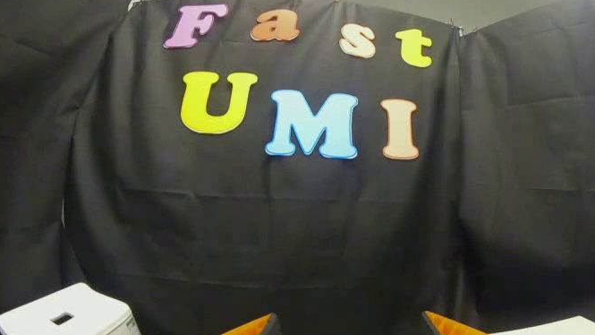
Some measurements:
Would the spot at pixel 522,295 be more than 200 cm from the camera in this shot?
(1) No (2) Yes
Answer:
1
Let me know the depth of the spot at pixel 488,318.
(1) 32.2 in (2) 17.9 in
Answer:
1
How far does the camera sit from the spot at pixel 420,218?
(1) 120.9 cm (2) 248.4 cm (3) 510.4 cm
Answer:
1
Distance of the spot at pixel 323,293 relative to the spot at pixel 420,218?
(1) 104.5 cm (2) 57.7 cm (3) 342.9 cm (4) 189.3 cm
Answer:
2
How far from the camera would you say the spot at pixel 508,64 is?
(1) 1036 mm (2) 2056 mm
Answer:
1
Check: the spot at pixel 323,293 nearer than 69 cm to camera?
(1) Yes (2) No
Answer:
2
